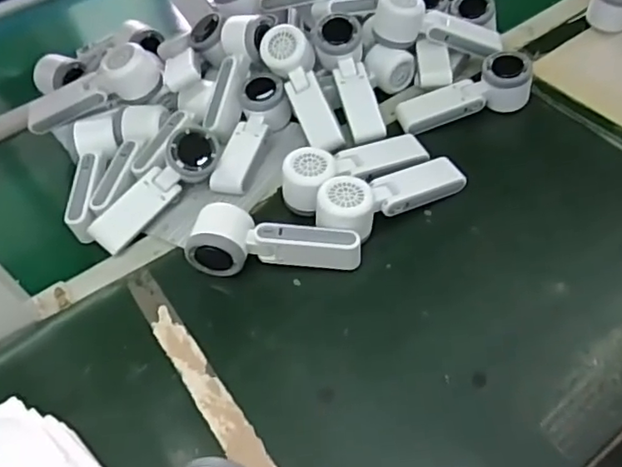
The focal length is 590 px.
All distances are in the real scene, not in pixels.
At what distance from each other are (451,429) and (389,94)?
422mm

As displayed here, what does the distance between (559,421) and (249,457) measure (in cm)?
25.2

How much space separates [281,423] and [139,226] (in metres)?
0.268

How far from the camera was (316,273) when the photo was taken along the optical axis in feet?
1.937

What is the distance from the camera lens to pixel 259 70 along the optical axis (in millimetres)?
739

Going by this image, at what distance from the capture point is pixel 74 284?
0.622 meters

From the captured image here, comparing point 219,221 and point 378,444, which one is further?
point 219,221

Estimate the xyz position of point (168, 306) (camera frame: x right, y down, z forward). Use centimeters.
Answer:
(-13.8, 7.1, 58.8)

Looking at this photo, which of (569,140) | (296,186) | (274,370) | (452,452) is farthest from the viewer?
(569,140)

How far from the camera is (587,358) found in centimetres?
49.5

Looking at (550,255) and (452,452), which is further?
(550,255)

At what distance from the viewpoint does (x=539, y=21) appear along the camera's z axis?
81.0cm

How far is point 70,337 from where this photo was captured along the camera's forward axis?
0.581m

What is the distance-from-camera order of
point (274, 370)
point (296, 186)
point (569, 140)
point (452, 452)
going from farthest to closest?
point (569, 140) > point (296, 186) > point (274, 370) > point (452, 452)

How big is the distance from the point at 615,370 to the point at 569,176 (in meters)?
0.244

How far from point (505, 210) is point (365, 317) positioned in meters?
0.200

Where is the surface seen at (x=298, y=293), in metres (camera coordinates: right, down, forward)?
(-0.011, 0.058, 0.578)

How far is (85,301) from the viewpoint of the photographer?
1.976ft

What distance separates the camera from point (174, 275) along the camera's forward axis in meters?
0.608

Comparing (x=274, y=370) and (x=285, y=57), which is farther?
(x=285, y=57)

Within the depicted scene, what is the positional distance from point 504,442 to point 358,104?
0.394 metres

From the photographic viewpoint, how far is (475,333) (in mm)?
526

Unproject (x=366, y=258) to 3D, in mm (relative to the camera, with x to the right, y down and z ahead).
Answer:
(57, 25, 593)
